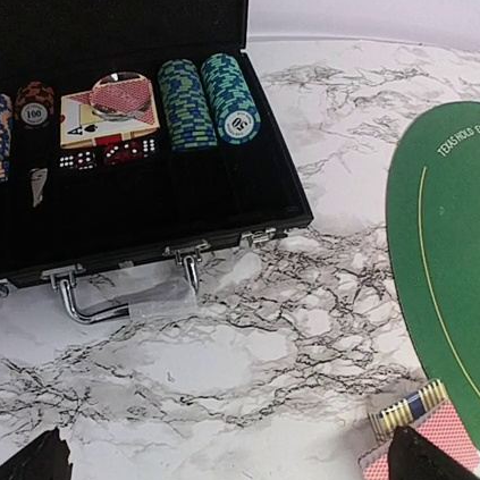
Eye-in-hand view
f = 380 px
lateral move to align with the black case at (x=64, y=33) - Left by 0.15 meters.
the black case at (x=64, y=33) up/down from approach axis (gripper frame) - Up by 0.16 meters.
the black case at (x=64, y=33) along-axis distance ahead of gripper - 0.30 meters.
